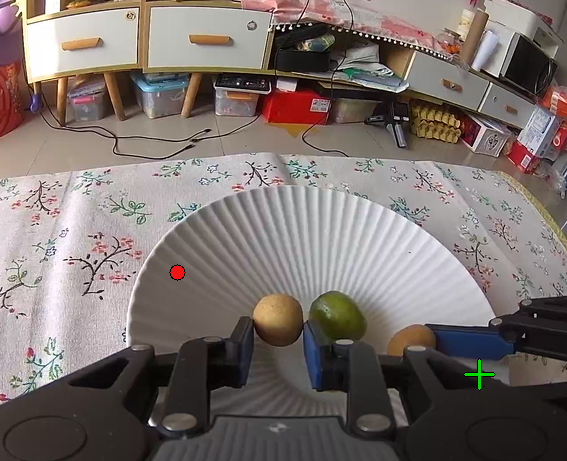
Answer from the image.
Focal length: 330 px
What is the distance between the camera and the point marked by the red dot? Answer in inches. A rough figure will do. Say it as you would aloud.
six inches
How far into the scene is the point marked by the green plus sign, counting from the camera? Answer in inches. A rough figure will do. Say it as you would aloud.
three inches
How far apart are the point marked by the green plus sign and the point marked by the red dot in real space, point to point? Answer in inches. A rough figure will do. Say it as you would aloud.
six inches
